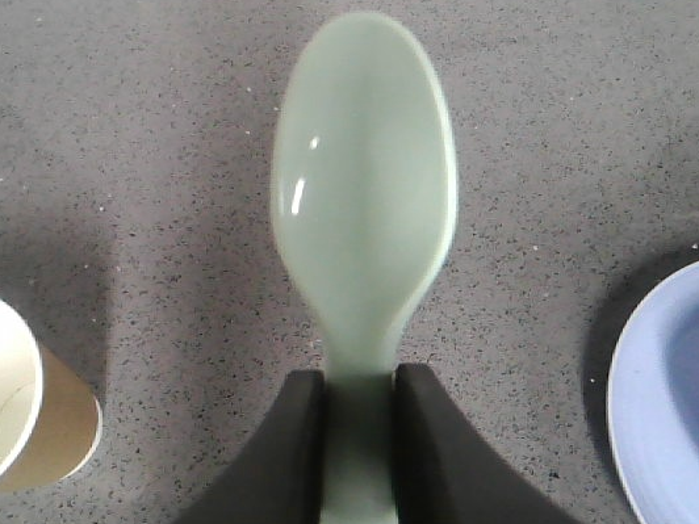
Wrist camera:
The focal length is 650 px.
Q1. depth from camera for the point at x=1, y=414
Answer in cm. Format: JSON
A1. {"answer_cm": 38}

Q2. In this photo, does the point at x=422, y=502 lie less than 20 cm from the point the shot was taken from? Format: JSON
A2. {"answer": true}

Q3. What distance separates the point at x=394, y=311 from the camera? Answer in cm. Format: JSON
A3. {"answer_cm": 12}

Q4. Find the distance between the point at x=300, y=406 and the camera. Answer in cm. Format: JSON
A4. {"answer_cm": 10}

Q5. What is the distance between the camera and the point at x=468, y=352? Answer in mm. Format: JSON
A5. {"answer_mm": 407}

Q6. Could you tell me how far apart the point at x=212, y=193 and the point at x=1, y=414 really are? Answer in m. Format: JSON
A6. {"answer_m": 0.18}

